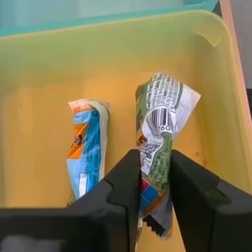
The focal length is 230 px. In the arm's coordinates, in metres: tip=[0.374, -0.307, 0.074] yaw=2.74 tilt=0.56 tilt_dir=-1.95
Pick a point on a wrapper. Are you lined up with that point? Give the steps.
Wrapper: pixel (153, 164)
Where the gripper would land: (152, 163)
Error right in the image ~ -0.001 m
Error up in the image ~ -0.002 m
Image right, in the arm's axes = (cos(yaw), sin(yaw)) = (cos(2.74), sin(2.74)) = (-0.920, 0.391)
Image up, in the arm's axes = (-sin(yaw), cos(yaw)) = (-0.391, -0.920)
Move = error right * image right + error up * image up = -0.001 * (-0.920, 0.391) + (-0.002) * (-0.391, -0.920) = (0.002, 0.001) m
New position = tip + move = (0.374, -0.307) + (0.002, 0.001) = (0.376, -0.306) m
Distance to move = sqrt(0.002**2 + 0.001**2) = 0.002 m
Lined up (within 0.02 m)? 0.002 < 0.02, so yes
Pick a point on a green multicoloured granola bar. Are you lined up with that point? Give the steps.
Green multicoloured granola bar: pixel (158, 119)
Where the gripper would land: (152, 163)
Error right in the image ~ 0.001 m
Error up in the image ~ 0.018 m
Image right, in the arm's axes = (cos(yaw), sin(yaw)) = (cos(2.74), sin(2.74)) = (-0.920, 0.391)
Image up, in the arm's axes = (-sin(yaw), cos(yaw)) = (-0.391, -0.920)
Move = error right * image right + error up * image up = 0.001 * (-0.920, 0.391) + 0.018 * (-0.391, -0.920) = (-0.008, -0.016) m
New position = tip + move = (0.374, -0.307) + (-0.008, -0.016) = (0.366, -0.323) m
Distance to move = sqrt((-0.008)**2 + (-0.016)**2) = 0.018 m
Lined up (within 0.02 m)? 0.018 < 0.02, so yes
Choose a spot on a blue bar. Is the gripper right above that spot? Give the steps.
Blue bar: pixel (85, 148)
Where the gripper would land: (152, 163)
Error right in the image ~ -0.044 m
Error up in the image ~ 0.012 m
Image right, in the arm's axes = (cos(yaw), sin(yaw)) = (cos(2.74), sin(2.74)) = (-0.920, 0.391)
Image up, in the arm's axes = (-sin(yaw), cos(yaw)) = (-0.391, -0.920)
Move = error right * image right + error up * image up = -0.044 * (-0.920, 0.391) + 0.012 * (-0.391, -0.920) = (0.036, -0.028) m
New position = tip + move = (0.374, -0.307) + (0.036, -0.028) = (0.410, -0.335) m
Distance to move = sqrt(0.036**2 + (-0.028)**2) = 0.046 m
Lined up (within 0.02 m)? 0.046 >= 0.02, so no
